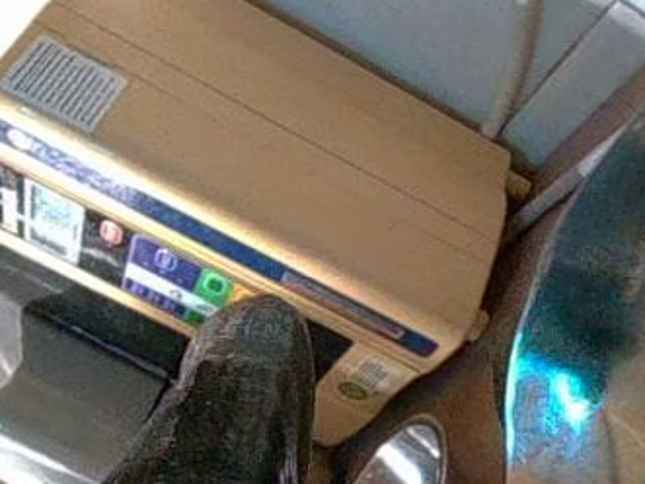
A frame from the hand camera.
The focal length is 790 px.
Depth to the surface at (108, 451), please. Give it in mm.
about 552 millimeters
Roughly how far is the surface at (108, 451) from the surface at (205, 123) in the actual scene? Give it in mm.
about 272 millimeters
At what distance from the camera does the surface at (304, 233) appear? Give it in mm.
about 392 millimeters
Camera-to-surface at (569, 139) range? Give it in mm.
about 463 millimeters
Q: distance between the surface at (178, 244) and the surface at (98, 293)? Give it in mm.
about 109 millimeters
What's the distance to the surface at (178, 244) from the camera position? Give it in mm.
about 415 millimeters
Depth ordering question: the surface at (98, 293) in front of the surface at (205, 123) relative to the camera? Write 1 for yes and 0 for no.
0
